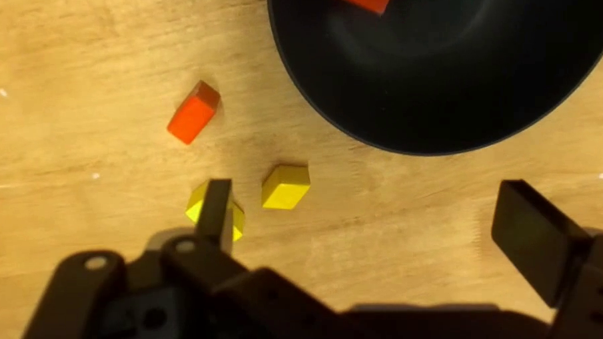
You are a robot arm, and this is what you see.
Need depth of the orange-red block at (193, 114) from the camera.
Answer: about 27.8 centimetres
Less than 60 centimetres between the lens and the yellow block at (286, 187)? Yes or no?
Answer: yes
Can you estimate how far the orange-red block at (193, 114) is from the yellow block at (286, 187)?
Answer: about 7.4 centimetres
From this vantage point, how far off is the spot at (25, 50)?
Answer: about 28.9 centimetres
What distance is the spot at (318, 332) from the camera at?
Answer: about 8.1 centimetres
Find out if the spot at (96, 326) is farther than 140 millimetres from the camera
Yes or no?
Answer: no
